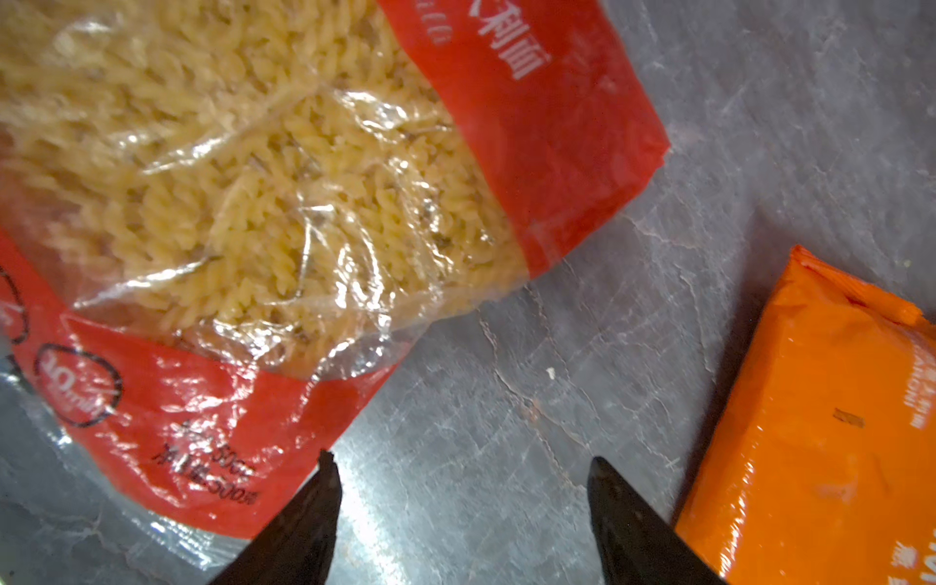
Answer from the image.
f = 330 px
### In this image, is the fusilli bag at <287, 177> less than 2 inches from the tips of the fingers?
no

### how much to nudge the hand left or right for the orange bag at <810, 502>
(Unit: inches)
right: 6.2 inches

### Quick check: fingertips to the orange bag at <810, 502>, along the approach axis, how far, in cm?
2.9 centimeters

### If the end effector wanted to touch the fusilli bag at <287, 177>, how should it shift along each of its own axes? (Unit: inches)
left: 1.9 inches, then up: 2.9 inches, then forward: 1.4 inches

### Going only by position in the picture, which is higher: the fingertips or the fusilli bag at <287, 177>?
the fusilli bag at <287, 177>

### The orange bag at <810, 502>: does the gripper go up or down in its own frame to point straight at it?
down

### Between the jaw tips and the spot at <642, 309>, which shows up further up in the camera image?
the spot at <642, 309>

